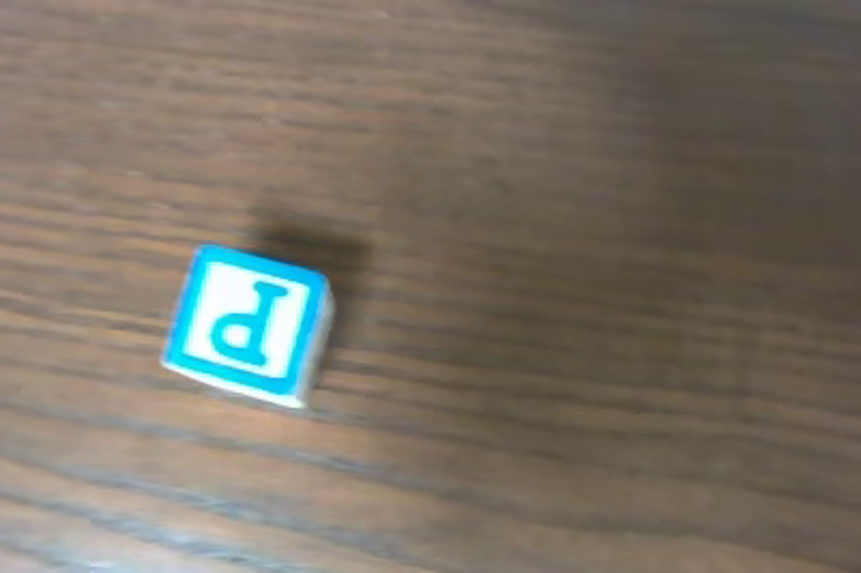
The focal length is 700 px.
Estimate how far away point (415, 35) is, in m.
0.20
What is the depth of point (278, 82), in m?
0.19
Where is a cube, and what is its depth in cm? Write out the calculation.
Pixel: (252, 318)
Endpoints: (178, 305), (320, 344)
Span in the image = sqrt((320 - 178)**2 + (344 - 305)**2) = 147 px
Physical span ~ 3.3 cm
Distance = focal length * physical span / span in the image = 700 * 3.3 / 147 = 15.7 cm
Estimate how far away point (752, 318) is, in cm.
18.4
